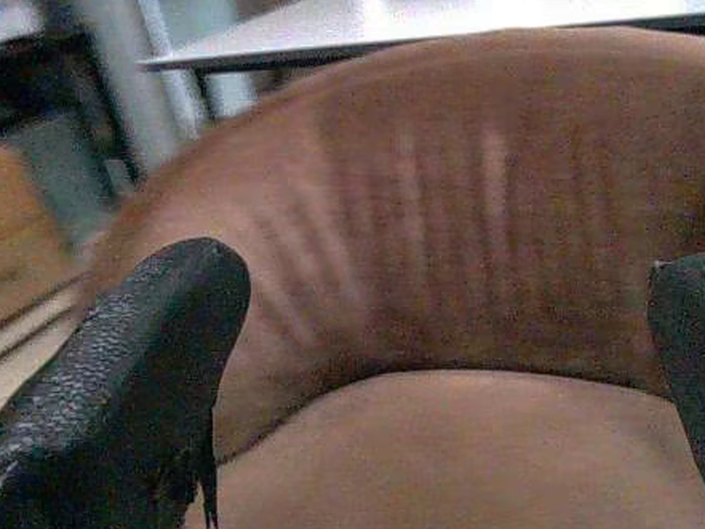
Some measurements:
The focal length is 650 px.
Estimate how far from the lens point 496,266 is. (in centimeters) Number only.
72.8
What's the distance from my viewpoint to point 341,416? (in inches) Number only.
30.0
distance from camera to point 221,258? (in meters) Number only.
0.095
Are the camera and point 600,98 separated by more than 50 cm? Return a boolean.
true
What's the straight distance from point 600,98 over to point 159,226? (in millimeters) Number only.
490
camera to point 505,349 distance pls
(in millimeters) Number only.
762
